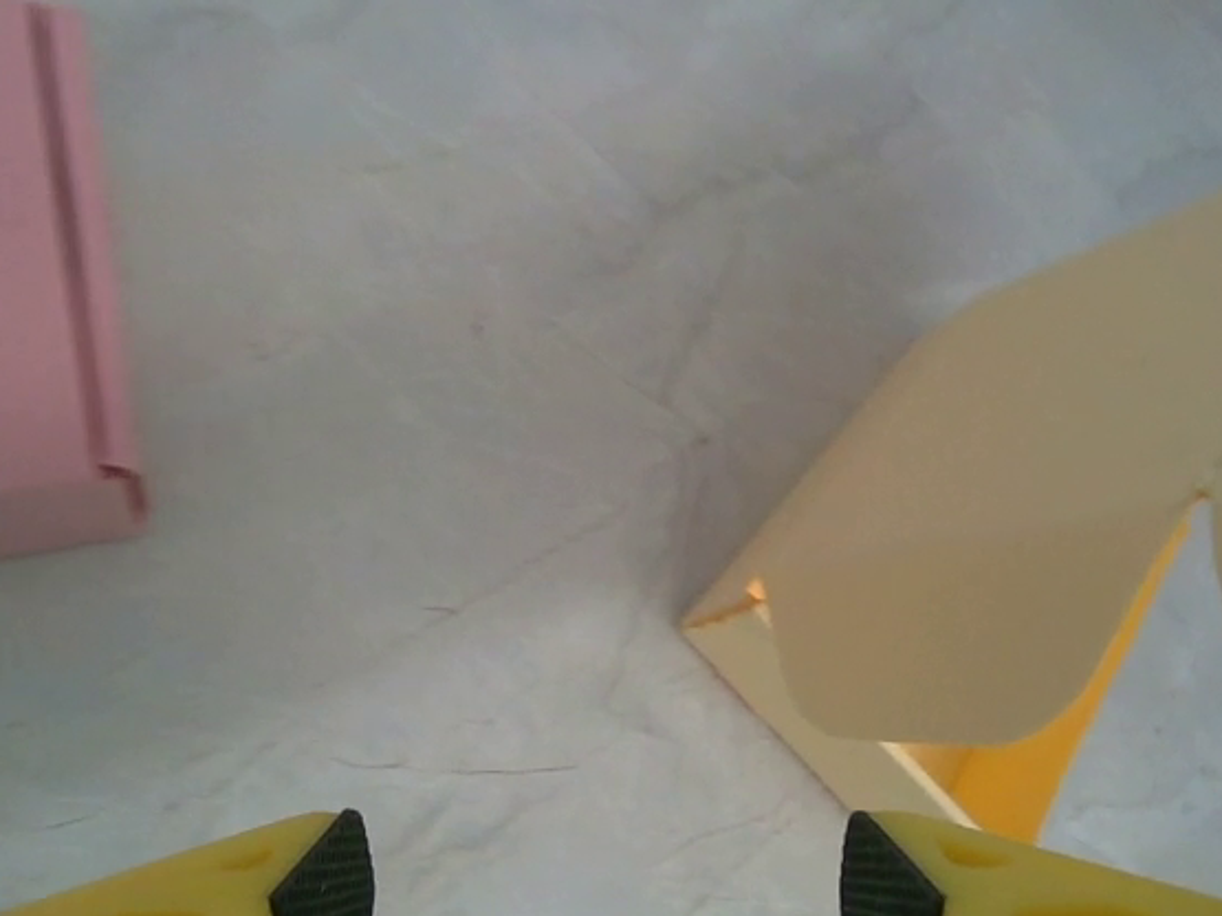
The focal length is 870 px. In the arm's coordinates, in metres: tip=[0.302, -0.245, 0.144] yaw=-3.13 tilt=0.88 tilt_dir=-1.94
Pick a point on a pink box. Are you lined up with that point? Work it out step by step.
Pink box: at (20, 434)
Going straight down, the gripper lands at: (380, 847)
Gap right in the picture: about -0.078 m
Gap up in the picture: about 0.070 m
Picture right, in the arm's axes = (cos(yaw), sin(yaw)) = (cos(-3.13), sin(-3.13)) = (-1.000, -0.012)
Picture up, in the arm's axes = (-sin(yaw), cos(yaw)) = (0.012, -1.000)
Move = gap right * picture right + gap up * picture up = -0.078 * (-1.000, -0.012) + 0.070 * (0.012, -1.000) = (0.079, -0.069) m
New position = tip + move = (0.302, -0.245) + (0.079, -0.069) = (0.381, -0.314) m
Distance to move = sqrt(0.079^2 + (-0.069)^2) = 0.105 m
Lined up (within 0.02 m)? 0.105 >= 0.02, so no
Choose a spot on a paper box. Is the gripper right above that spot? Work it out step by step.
Paper box: at (930, 617)
Going straight down, the gripper lands at: (380, 847)
Gap right in the picture: about 0.082 m
Gap up in the picture: about 0.041 m
Picture right, in the arm's axes = (cos(yaw), sin(yaw)) = (cos(-3.13), sin(-3.13)) = (-1.000, -0.012)
Picture up, in the arm's axes = (-sin(yaw), cos(yaw)) = (0.012, -1.000)
Move = gap right * picture right + gap up * picture up = 0.082 * (-1.000, -0.012) + 0.041 * (0.012, -1.000) = (-0.082, -0.042) m
New position = tip + move = (0.302, -0.245) + (-0.082, -0.042) = (0.220, -0.287) m
Distance to move = sqrt((-0.082)^2 + (-0.042)^2) = 0.092 m
Lined up (within 0.02 m)? 0.092 >= 0.02, so no
